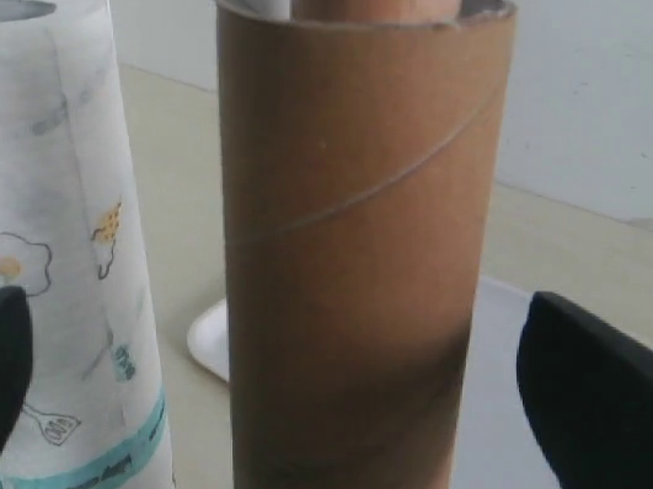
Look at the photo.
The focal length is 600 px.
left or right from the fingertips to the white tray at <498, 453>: Right.
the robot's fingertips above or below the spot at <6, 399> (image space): Above.
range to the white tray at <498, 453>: 332mm.
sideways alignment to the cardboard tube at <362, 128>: Right: 11mm.
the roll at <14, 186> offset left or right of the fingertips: Left: 81mm.
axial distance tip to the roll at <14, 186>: 71mm.
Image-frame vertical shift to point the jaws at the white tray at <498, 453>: Down.
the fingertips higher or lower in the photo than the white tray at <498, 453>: Higher.
